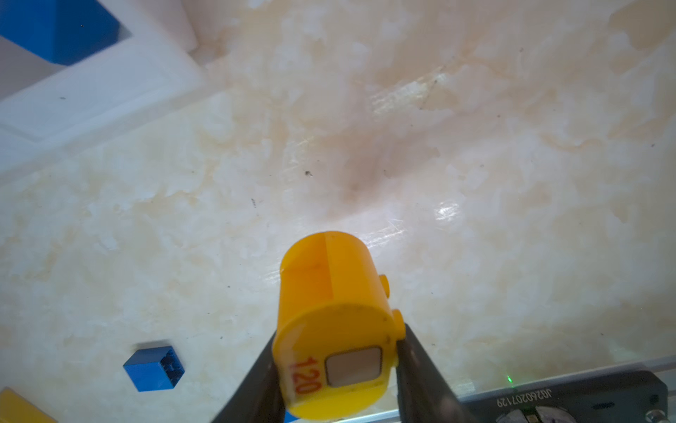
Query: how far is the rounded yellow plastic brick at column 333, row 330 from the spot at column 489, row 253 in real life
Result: Around 14.8 centimeters.
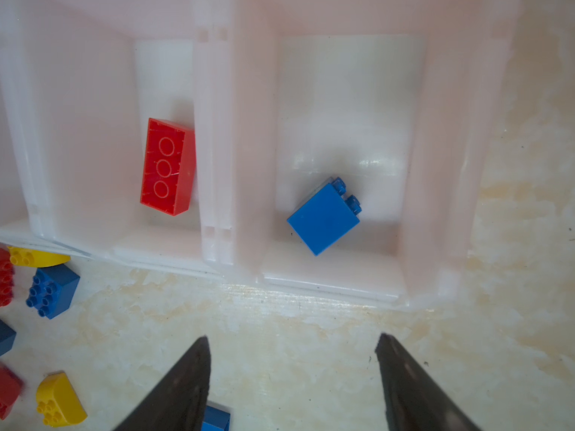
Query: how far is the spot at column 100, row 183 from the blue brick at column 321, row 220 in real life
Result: Around 16.2 centimeters.
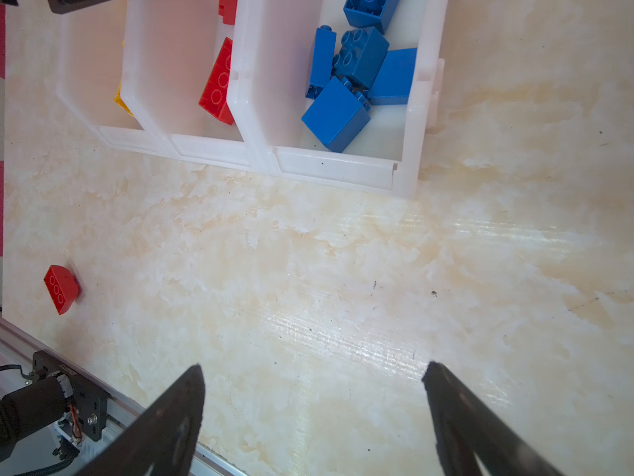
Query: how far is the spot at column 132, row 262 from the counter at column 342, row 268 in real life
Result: Around 29.6 centimeters.
